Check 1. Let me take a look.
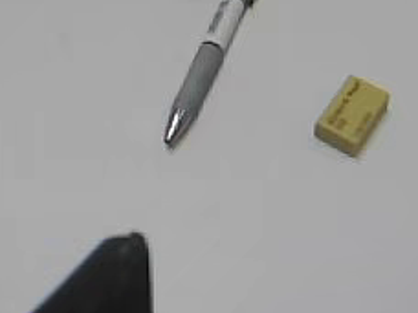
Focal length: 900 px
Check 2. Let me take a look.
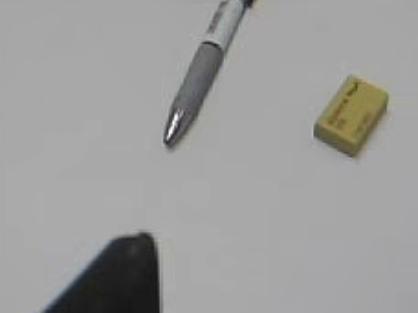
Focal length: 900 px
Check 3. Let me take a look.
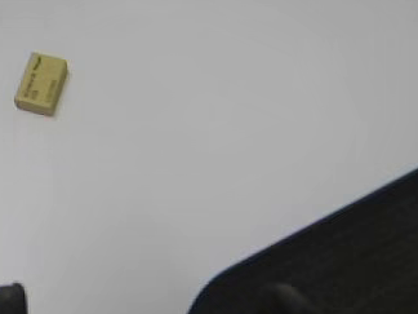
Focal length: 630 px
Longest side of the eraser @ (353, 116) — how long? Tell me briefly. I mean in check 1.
About 3.5 centimetres.

